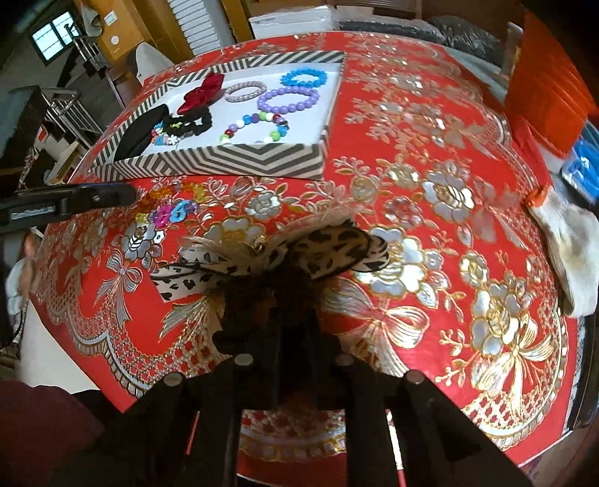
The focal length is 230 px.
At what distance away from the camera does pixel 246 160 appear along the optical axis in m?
0.16

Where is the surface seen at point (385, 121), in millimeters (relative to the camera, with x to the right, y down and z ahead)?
(96, -134, 186)

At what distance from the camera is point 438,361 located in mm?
104

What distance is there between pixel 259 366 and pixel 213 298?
81 mm

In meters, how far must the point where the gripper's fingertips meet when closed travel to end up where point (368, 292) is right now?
0.05

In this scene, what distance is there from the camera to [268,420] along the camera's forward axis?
0.11 metres

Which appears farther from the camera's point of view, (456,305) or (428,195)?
(428,195)

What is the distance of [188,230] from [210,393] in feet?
0.47

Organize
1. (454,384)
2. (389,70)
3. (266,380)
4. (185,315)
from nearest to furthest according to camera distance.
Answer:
(266,380)
(454,384)
(185,315)
(389,70)

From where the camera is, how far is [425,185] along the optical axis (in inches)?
5.88

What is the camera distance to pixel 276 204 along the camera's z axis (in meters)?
0.17

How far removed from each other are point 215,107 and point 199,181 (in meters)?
0.14

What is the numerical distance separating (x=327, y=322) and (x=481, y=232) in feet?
0.44

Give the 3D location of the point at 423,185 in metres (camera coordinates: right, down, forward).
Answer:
(0.104, -0.055, 0.150)

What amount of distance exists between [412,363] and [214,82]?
0.37 meters

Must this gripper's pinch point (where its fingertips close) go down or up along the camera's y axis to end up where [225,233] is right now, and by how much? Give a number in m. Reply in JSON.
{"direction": "up", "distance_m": 0.053}

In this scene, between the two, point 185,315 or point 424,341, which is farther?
point 185,315

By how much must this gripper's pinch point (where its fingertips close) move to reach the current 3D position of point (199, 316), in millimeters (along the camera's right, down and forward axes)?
(-62, 4, 14)

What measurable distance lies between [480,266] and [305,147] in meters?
0.14

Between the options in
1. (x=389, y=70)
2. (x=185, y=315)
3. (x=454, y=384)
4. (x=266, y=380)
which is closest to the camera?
(x=266, y=380)

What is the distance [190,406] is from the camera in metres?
0.06

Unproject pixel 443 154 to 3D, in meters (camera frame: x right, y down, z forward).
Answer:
(0.139, -0.093, 0.158)

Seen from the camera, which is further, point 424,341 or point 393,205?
point 393,205

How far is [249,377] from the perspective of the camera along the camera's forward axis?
73mm

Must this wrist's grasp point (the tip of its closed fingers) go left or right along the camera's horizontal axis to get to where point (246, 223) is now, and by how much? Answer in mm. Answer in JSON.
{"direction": "left", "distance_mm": 32}

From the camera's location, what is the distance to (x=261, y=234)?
0.16 metres

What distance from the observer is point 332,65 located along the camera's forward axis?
0.23 m
